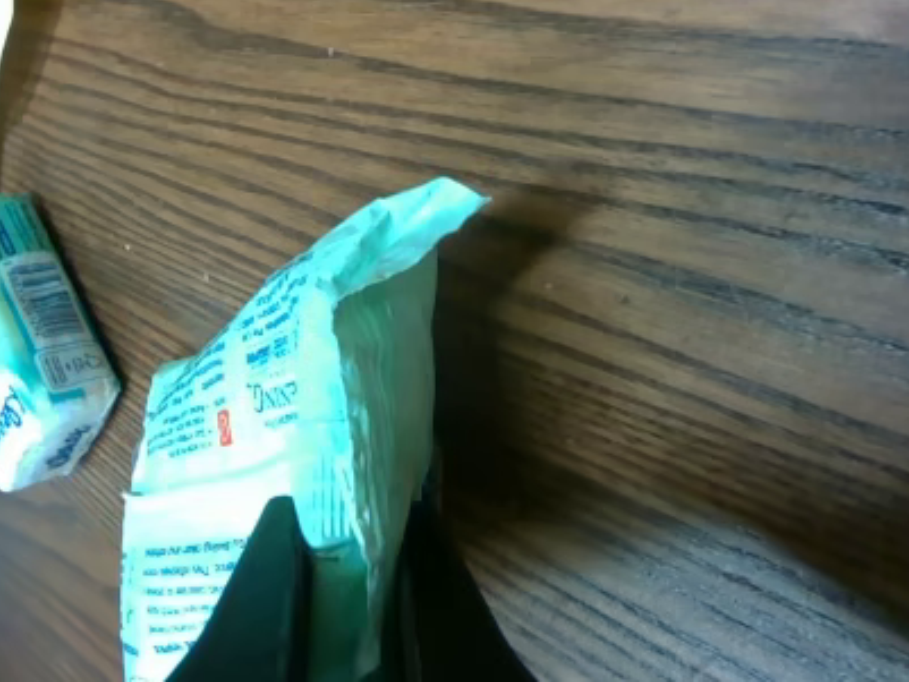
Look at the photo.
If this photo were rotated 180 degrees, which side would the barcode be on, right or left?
right
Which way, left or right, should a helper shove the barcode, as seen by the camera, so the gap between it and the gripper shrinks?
right
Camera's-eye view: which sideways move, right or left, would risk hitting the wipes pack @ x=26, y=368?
left
